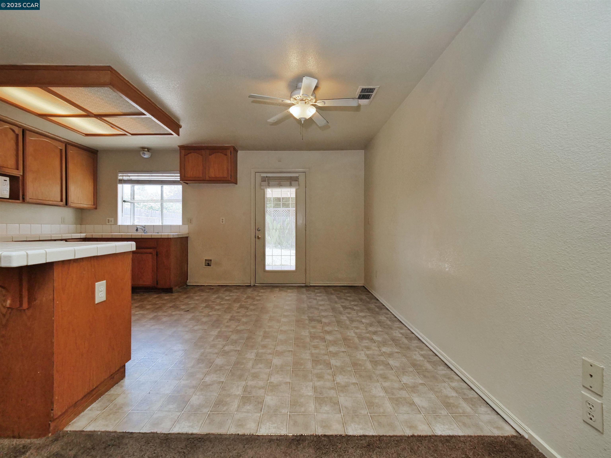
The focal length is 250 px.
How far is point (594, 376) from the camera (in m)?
0.95
